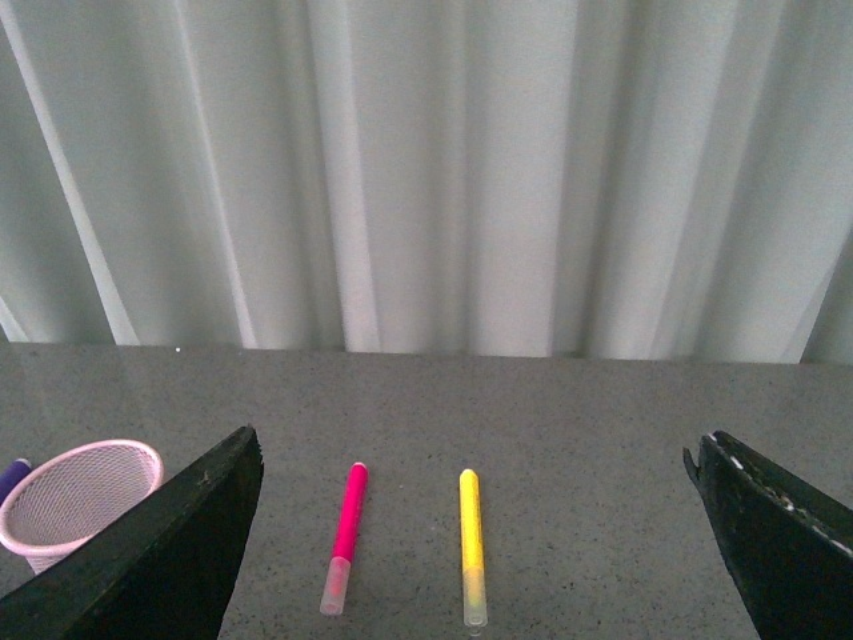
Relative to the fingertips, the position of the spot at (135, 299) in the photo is higher.
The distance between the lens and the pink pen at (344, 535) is 41 centimeters.
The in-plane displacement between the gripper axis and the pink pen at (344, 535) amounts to 7 centimeters to the left and 27 centimeters down.
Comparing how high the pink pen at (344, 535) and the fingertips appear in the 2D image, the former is lower.
